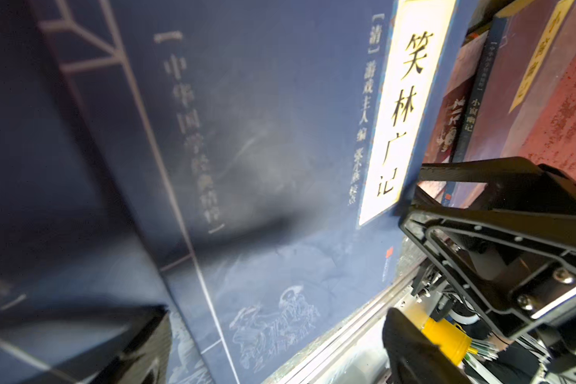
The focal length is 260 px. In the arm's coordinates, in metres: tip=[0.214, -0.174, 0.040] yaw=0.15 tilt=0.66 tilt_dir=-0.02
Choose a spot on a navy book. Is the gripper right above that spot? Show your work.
Navy book: at (271, 127)
Going straight down, the gripper lands at: (252, 294)
Error right in the image ≈ 0.009 m
Error up in the image ≈ 0.065 m
Image right, in the arm's axes = (cos(yaw), sin(yaw)) = (cos(0.15), sin(0.15)) = (0.989, 0.149)
Image up, in the arm's axes = (-sin(yaw), cos(yaw)) = (-0.149, 0.989)
Move = error right × image right + error up × image up = 0.009 × (0.989, 0.149) + 0.065 × (-0.149, 0.989) = (-0.001, 0.066) m
New position = tip + move = (0.214, -0.174) + (-0.001, 0.066) = (0.213, -0.108) m
Length of the move = √((-0.001)² + 0.066²) = 0.066 m
Lined up (within 0.02 m)? 0.066 ≥ 0.02, so no
